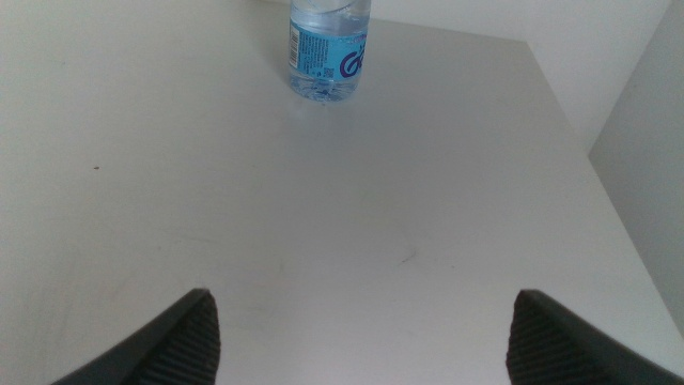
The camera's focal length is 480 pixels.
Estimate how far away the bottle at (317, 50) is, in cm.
40.9
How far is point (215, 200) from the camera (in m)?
0.322
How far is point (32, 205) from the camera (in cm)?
29.8
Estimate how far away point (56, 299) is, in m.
0.249
